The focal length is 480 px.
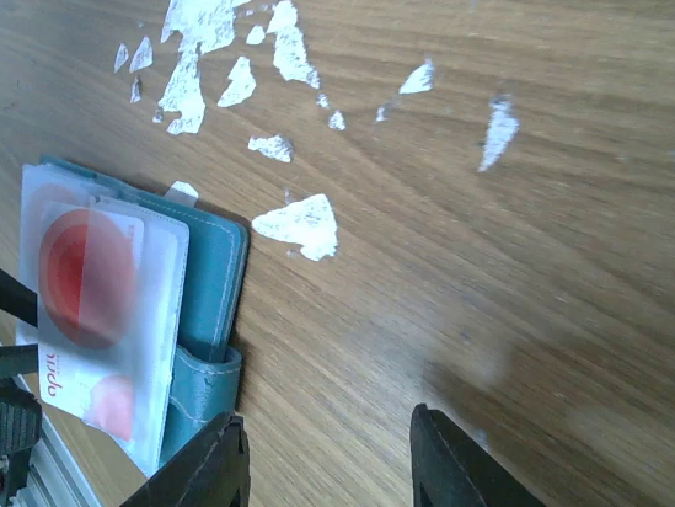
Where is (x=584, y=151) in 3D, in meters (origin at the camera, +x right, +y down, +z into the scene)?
(0.047, -0.019, 0.093)

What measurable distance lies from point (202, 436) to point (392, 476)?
60 mm

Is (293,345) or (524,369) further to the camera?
(293,345)

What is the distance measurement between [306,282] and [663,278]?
0.08 metres

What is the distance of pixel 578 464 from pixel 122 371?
5.90 inches

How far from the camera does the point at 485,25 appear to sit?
0.343ft

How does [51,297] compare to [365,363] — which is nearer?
[365,363]

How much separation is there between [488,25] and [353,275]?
0.213ft

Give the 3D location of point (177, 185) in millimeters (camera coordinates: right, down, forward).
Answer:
(-59, -25, 177)

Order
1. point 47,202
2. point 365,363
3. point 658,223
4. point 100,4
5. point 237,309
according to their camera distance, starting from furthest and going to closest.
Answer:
point 100,4 → point 47,202 → point 237,309 → point 365,363 → point 658,223

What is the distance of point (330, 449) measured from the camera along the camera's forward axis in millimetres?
133

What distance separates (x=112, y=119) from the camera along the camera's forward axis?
0.677ft

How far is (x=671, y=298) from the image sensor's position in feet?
0.28

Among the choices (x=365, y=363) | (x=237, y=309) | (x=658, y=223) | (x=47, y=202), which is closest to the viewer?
(x=658, y=223)

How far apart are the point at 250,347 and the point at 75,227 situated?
0.09 metres

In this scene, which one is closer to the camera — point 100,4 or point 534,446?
point 534,446

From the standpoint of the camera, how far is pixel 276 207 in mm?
145

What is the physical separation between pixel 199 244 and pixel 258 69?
0.188ft

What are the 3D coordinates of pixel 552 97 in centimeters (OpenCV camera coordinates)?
(4.2, -3.0, 9.6)

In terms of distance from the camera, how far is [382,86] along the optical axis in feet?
0.40

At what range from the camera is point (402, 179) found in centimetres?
11.7

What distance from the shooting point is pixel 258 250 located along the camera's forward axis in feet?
0.49

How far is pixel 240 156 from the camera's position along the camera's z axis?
0.507 ft
